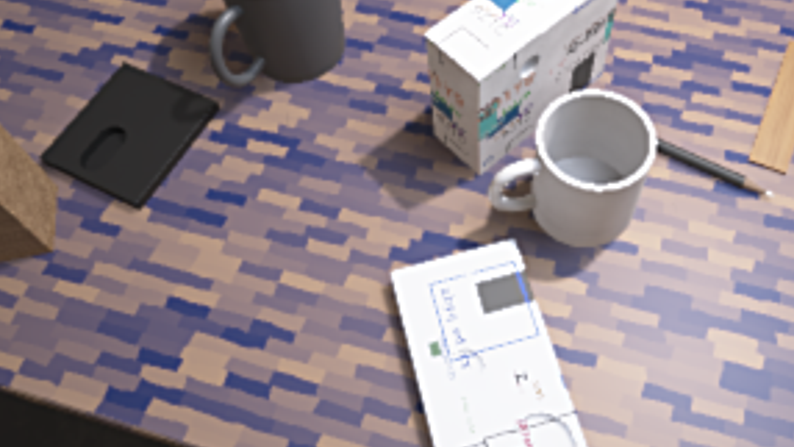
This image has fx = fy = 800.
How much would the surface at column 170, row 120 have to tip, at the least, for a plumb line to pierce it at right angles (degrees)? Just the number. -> 0
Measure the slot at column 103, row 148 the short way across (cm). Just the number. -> 2.5
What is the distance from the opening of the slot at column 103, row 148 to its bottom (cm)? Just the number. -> 1.0
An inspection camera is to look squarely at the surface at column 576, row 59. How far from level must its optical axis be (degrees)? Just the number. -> 0
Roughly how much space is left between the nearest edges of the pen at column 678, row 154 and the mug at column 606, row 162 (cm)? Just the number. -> 2.9
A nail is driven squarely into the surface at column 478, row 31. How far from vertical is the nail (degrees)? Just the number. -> 0
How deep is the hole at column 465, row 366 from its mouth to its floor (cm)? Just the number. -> 0.4
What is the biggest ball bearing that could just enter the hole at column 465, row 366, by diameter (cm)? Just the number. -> 2.5
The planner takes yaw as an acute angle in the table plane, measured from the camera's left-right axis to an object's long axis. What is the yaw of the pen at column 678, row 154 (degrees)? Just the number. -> 32
